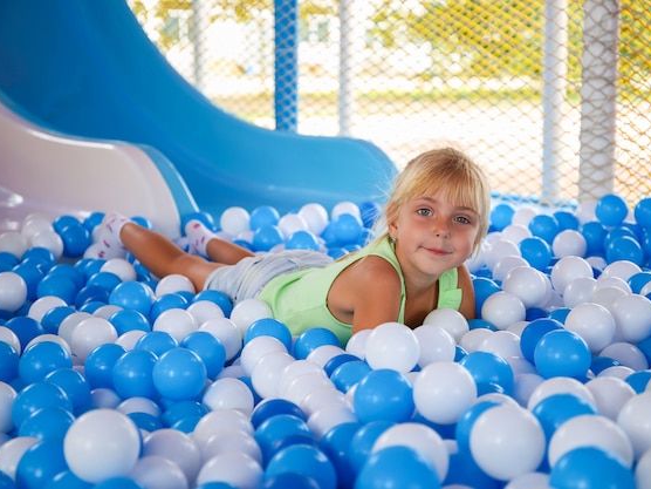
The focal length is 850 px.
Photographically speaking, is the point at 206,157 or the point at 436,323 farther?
the point at 206,157

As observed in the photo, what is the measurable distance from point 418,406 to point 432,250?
1.55ft

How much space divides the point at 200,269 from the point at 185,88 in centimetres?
131

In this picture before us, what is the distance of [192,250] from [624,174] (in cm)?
190

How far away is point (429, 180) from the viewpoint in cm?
155

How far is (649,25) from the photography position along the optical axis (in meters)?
2.58

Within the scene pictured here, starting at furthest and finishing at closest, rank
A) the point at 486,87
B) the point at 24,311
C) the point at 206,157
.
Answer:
the point at 486,87, the point at 206,157, the point at 24,311

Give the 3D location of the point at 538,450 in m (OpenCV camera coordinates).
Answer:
(0.23, 0.23, 0.93)

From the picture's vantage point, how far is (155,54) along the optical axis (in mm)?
3166

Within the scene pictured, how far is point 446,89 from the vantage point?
13.8 ft

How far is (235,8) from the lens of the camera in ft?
14.6

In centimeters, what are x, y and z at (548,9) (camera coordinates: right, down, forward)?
(80, -84, 304)

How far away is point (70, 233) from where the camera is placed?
2404mm

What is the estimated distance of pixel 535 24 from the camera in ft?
10.0

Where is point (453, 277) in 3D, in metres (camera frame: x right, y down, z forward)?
(0.26, 0.07, 1.72)

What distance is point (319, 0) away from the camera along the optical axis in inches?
166

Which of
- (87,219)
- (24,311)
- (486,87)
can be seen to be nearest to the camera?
(24,311)

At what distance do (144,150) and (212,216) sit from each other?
396mm

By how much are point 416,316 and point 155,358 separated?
55 cm

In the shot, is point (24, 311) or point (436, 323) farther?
point (24, 311)

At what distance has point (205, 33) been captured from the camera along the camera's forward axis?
4.82 m

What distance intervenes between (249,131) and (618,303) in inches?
73.3

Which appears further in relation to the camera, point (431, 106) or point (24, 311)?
point (431, 106)
